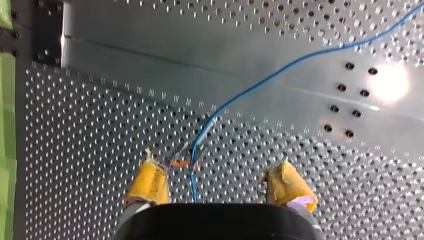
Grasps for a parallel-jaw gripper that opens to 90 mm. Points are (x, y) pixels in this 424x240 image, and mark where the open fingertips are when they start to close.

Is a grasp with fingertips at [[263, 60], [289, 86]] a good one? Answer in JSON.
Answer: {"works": true}

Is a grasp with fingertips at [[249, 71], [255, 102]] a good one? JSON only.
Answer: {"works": true}

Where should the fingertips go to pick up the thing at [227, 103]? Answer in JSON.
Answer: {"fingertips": [[255, 75], [265, 91]]}

